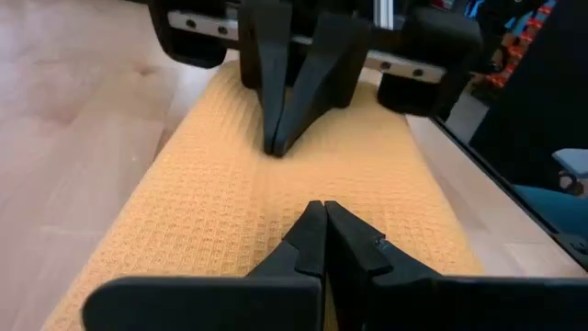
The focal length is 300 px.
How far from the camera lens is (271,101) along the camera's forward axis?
0.444 ft

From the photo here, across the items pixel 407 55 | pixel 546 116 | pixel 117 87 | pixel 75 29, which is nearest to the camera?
pixel 407 55

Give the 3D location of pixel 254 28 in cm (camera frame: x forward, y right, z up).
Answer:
(14.7, -2.1, 7.0)

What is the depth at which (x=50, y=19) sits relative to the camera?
327mm

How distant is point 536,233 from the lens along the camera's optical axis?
19.6cm

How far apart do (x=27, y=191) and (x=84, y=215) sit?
0.102ft

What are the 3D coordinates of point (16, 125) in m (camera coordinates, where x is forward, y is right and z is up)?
(0.174, -0.165, 0.026)

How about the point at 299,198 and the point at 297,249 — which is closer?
the point at 297,249

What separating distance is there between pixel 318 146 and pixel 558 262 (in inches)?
6.38

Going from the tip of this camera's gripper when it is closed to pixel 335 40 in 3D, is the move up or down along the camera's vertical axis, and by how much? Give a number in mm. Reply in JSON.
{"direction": "up", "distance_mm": 83}

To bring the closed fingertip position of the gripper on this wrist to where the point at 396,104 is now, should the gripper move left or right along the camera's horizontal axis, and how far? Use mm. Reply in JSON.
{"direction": "right", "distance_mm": 51}

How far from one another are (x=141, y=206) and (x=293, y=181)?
0.060 metres

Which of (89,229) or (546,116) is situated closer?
(89,229)

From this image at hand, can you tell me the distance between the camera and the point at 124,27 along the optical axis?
13.68 inches

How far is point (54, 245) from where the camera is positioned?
0.121 meters

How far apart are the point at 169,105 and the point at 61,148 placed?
0.269 ft

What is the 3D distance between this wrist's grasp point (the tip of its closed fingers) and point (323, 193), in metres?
0.021

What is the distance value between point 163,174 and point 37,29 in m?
0.302

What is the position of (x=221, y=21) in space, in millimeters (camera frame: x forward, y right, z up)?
(165, -42, 82)

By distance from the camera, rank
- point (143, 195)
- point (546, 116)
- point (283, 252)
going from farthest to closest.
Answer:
point (546, 116) > point (143, 195) > point (283, 252)

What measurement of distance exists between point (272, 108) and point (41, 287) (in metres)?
0.111

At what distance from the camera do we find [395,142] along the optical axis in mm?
162

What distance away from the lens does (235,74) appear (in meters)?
0.174

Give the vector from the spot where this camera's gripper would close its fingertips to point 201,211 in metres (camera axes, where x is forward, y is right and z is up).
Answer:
(0.000, -0.045, 0.004)

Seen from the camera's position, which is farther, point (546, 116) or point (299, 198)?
point (546, 116)

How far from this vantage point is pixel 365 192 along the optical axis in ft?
0.428

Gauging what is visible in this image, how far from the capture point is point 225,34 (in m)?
0.169
